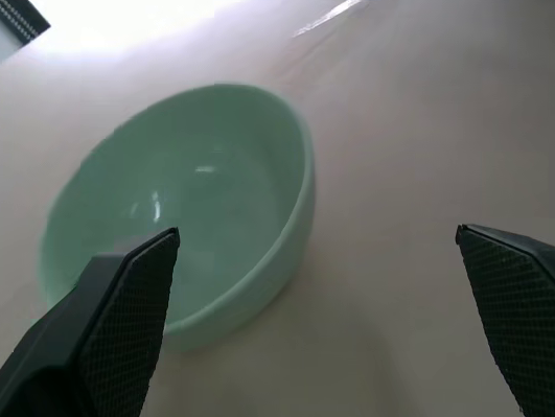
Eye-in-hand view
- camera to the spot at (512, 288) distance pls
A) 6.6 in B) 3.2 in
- B
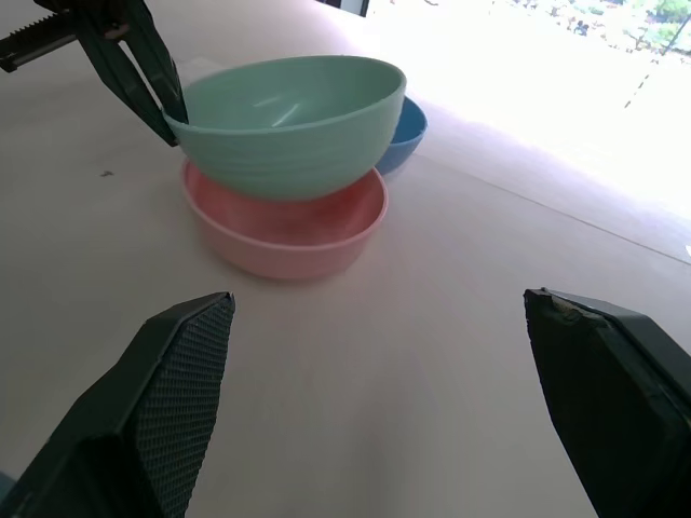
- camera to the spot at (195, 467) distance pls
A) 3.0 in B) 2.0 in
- A
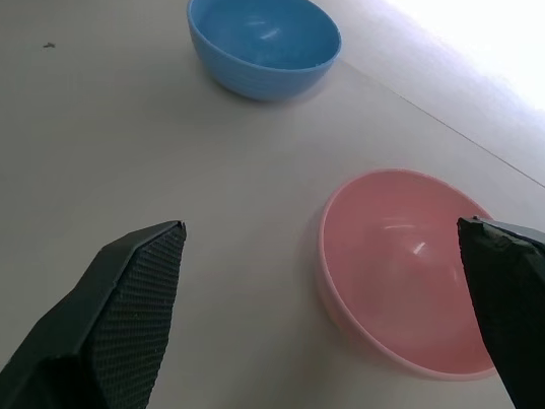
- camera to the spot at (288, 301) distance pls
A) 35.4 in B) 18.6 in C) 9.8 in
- C
